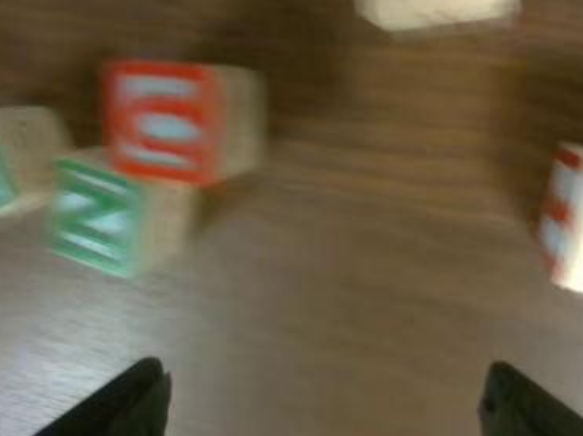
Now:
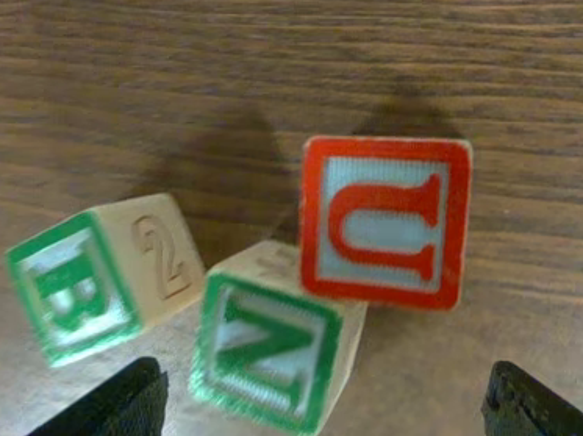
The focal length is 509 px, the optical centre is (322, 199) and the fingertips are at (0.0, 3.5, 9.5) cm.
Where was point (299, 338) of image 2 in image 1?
[117, 205]
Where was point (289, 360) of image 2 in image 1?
[111, 220]
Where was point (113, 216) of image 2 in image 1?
out of view
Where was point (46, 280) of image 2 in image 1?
out of view
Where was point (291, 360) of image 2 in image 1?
[112, 220]
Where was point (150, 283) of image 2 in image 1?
[24, 171]
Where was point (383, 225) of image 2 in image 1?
[164, 125]
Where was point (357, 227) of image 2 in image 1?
[147, 126]
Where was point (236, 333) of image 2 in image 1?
[74, 202]
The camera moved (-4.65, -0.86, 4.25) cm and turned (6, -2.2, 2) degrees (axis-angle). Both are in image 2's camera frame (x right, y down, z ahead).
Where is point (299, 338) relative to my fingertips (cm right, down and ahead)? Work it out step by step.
Match in image 1: (117, 205)
Lens distortion: small
Without the rotation = (117, 205) rotated by (-6, 2.2, -2) degrees = (139, 265)
Parallax in x = 139 − 299 = -160 px
Pixels from centre = 139 − 322 = -183 px
Depth = (focal length × move right − pixels from centre × move ahead) / parallax = (509 × (-4.65) − (-183) × 4.25) / (-160) = (-2366.85 − (-777.75)) / (-160) = -1589.1 / (-160) = 9.9 cm
Right of the camera = (x − centre x) × depth / focal length = (299 − 322) × 9.9 / 509 = -0.4 cm
Down from the camera = (y − centre y) × depth / focal length = (338 − 199) × 9.9 / 509 = 2.7 cm
From the fingertips = (right, down, depth) − fingertips = (-0.4, 2.7, 9.9) − (0.0, 3.5, 9.5) = (-0.4, -0.8, 0.4) cm
Is that point where the fingertips would close? maybe
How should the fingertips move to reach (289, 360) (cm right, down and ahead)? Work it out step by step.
Match in image 1: (111, 220)
Lens distortion: small
Without the rotation = (111, 220) rotated by (-6, 2.2, -2) degrees = (133, 280)
Parallax in x = 133 − 289 = -156 px
Pixels from centre = 133 − 322 = -189 px
Depth = (focal length × move right − pixels from centre × move ahead) / parallax = (509 × (-4.65) − (-189) × 4.25) / (-156) = (-2366.85 − (-803.25)) / (-156) = -1563.6 / (-156) = 10.0 cm
Right of the camera = (x − centre x) × depth / focal length = (289 − 322) × 10.0 / 509 = -0.6 cm
Down from the camera = (y − centre y) × depth / focal length = (360 − 199) × 10.0 / 509 = 3.2 cm
From the fingertips = (right, down, depth) − fingertips = (-0.6, 3.2, 10.0) − (0.0, 3.5, 9.5) = (-0.6, -0.3, 0.5) cm
Is that point where the fingertips would close? maybe
